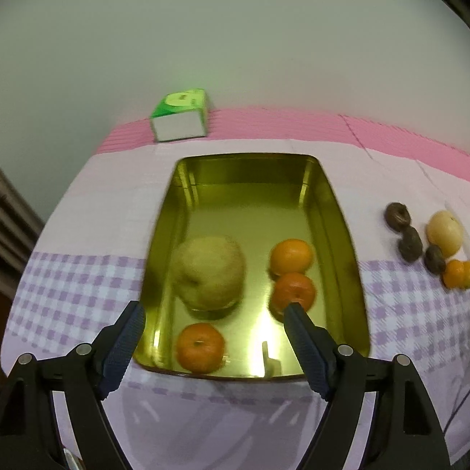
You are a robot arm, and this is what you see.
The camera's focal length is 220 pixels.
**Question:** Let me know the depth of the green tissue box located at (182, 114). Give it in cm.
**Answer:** That's 33.0 cm.

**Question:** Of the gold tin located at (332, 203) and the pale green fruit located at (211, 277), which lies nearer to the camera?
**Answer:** Going with the pale green fruit.

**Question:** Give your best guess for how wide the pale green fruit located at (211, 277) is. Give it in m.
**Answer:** It's about 0.056 m across.

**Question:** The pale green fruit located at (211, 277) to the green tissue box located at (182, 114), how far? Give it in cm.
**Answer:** That's roughly 30.4 cm.

